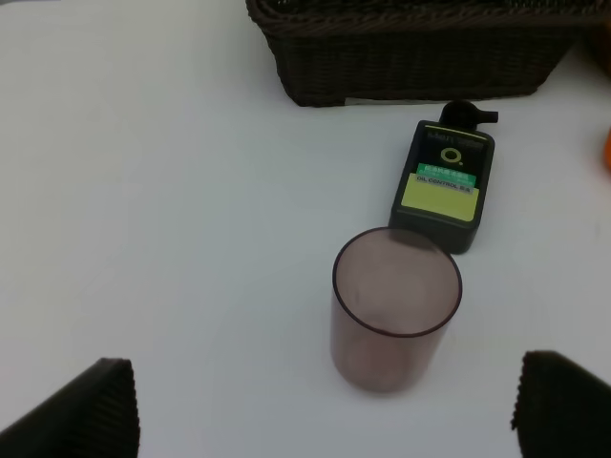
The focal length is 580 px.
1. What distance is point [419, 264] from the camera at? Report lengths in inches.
Point [419, 264] sits about 13.3in away.
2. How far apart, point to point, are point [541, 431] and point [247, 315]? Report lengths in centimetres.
Looks like 31.1cm.
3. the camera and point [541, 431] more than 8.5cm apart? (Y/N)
Y
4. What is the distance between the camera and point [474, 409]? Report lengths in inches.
Estimated at 14.7in.
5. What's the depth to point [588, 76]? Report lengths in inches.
Point [588, 76] sits about 22.4in away.
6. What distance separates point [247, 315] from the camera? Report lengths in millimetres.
I'd estimate 409mm.
